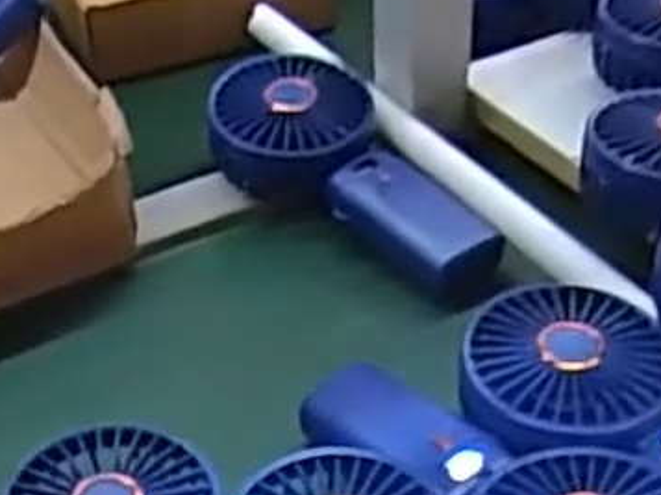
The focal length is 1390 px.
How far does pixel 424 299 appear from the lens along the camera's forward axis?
2.176 feet

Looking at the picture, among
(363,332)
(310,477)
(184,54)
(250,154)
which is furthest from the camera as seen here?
(184,54)

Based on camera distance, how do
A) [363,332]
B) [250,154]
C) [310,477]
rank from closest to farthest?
[310,477]
[363,332]
[250,154]

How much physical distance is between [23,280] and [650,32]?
13.46 inches

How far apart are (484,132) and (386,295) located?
0.139 meters

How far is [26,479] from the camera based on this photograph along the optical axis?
0.538 meters

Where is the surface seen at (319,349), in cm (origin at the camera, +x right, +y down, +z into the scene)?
(-0.5, 4.8, 66.3)

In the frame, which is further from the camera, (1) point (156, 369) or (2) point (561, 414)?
(1) point (156, 369)

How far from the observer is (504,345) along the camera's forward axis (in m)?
0.587

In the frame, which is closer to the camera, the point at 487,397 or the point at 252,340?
the point at 487,397

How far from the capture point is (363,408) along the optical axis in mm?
584

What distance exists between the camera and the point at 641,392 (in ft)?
1.864

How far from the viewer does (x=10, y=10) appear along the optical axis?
82.0 cm

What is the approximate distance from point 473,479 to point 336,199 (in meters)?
0.208

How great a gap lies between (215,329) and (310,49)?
0.718 feet

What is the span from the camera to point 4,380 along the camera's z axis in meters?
0.674

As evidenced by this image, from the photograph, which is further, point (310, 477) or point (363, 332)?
point (363, 332)

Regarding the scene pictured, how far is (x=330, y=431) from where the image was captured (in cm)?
57.7

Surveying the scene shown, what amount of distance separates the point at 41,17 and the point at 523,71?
0.283m

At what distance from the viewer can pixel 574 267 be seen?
644mm

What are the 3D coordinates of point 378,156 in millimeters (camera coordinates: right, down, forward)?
(24, -45, 715)

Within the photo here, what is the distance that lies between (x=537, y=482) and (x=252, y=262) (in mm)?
228

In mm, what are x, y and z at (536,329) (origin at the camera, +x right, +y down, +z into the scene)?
(85, 34, 591)
